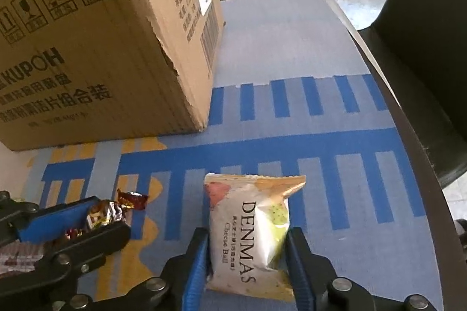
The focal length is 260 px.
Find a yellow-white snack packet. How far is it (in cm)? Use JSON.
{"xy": [249, 208], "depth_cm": 10.7}
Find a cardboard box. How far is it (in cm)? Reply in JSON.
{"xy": [93, 37], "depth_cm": 10.0}
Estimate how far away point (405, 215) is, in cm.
12.6
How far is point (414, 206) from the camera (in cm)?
12.7
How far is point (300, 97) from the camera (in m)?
0.180
